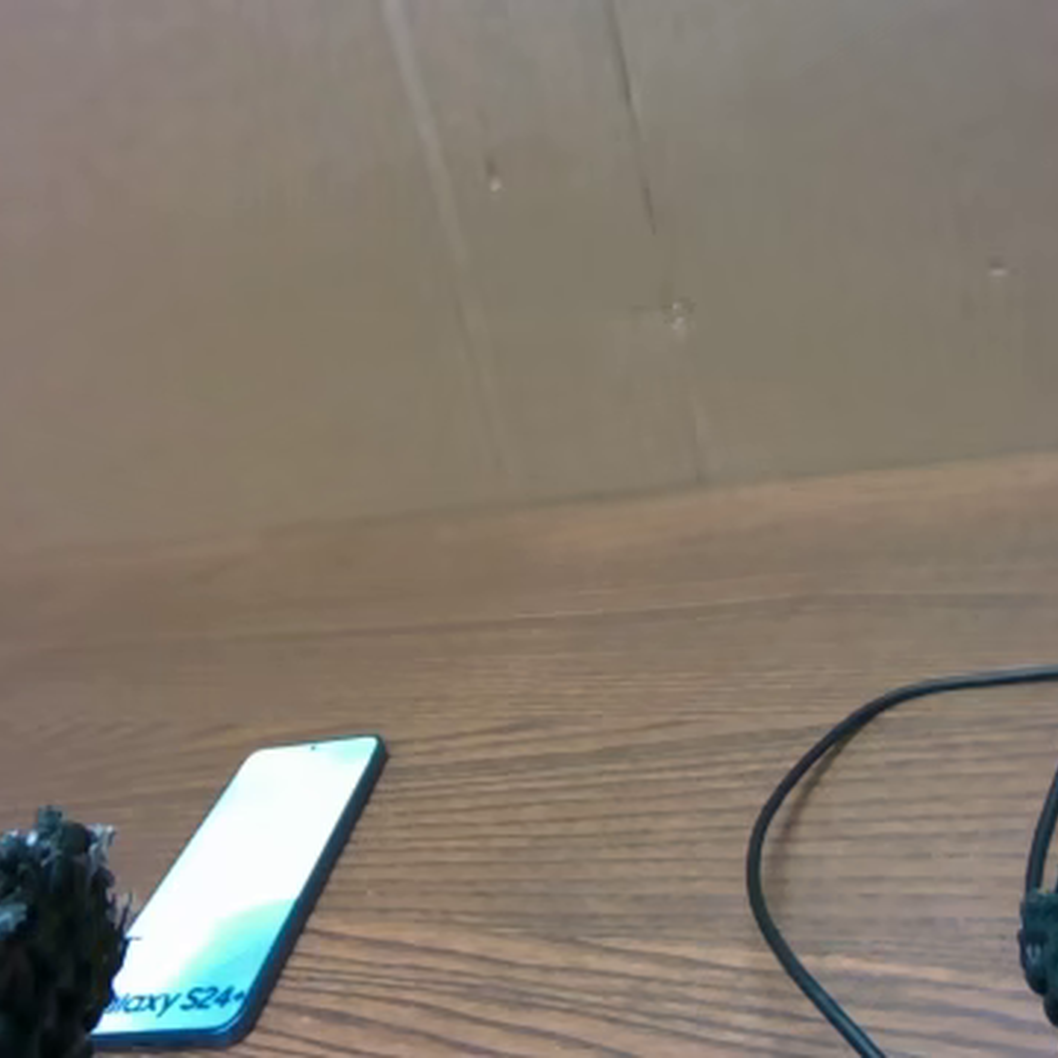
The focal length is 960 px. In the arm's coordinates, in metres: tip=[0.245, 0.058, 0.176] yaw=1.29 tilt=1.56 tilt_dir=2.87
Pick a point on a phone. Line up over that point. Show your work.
Phone: pixel (233, 900)
Going straight down, the gripper lands: below the picture
Offset right in the picture ≈ -0.196 m
Offset up in the picture ≈ 0.209 m
Picture right, in the arm's axes = (cos(yaw), sin(yaw)) = (cos(1.29), sin(1.29)) = (0.277, 0.961)
Picture up, in the arm's axes = (-sin(yaw), cos(yaw)) = (-0.961, 0.277)
Move = offset right × picture right + offset up × picture up = -0.196 × (0.277, 0.961) + 0.209 × (-0.961, 0.277) = (-0.255, -0.130) m
Goal = tip + move = (0.245, 0.058) + (-0.255, -0.130) = (-0.010, -0.072) m
Length of the move = √((-0.255)² + (-0.130)²) = 0.286 m
Lined up already (within 0.02 m)? 0.286 ≥ 0.02, so no
